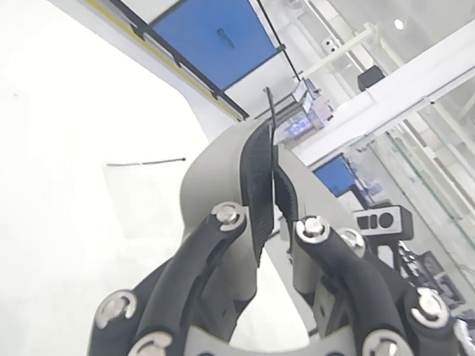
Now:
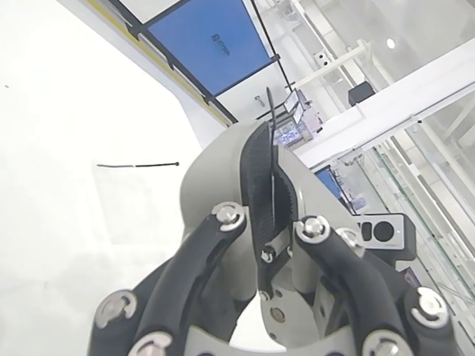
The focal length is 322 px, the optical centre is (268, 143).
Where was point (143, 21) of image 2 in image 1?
[147, 21]
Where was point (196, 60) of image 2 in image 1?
[203, 55]
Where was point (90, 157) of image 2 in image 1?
[100, 159]
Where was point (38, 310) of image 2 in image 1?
[56, 312]
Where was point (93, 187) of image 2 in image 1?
[105, 189]
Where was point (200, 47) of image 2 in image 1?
[206, 42]
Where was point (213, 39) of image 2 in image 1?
[218, 33]
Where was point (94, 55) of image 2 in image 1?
[99, 59]
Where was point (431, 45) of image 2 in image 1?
[442, 23]
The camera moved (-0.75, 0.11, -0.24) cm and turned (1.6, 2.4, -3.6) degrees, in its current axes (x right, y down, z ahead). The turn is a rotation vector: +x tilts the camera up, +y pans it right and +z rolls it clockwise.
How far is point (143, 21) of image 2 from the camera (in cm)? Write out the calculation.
Same point in image 1: (147, 21)
Lens distortion: small
Without the rotation = (147, 21) rotated by (-1.6, -2.4, 3.6) degrees = (140, 22)
Shift in x = 140 − 143 = -3 px, too small to triangulate
Estimated depth ≈ 241.5 cm
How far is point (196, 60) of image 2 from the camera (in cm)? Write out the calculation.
Same point in image 1: (203, 55)
Lens distortion: small
Without the rotation = (203, 55) rotated by (-1.6, -2.4, 3.6) degrees = (195, 60)
Shift in x = 195 − 196 = -1 px, too small to triangulate
Estimated depth ≈ 298.4 cm
